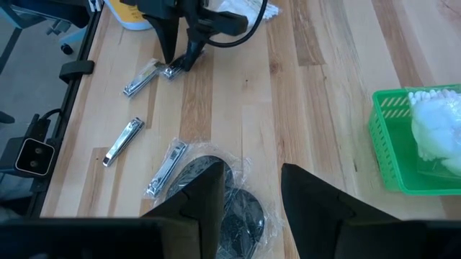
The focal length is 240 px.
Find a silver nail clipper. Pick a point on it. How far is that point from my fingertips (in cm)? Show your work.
Where the fingertips would meet: pixel (253, 170), depth ~ 10.9 cm
Silver nail clipper: pixel (132, 129), depth ~ 33.4 cm
Forward = object depth - fingertip depth = 33.4 - 10.9 = 22.5 cm
Right of the fingertips ~ -15.2 cm
Down from the fingertips ~ -2.0 cm
Total distance = sqrt(forward**2 + right**2 + down**2) = sqrt(22.5**2 + (-15.2)**2 + (-2.0)**2) = 27.2 cm
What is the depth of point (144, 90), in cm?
37.4
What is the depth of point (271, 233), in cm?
26.7
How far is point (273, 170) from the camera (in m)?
0.296
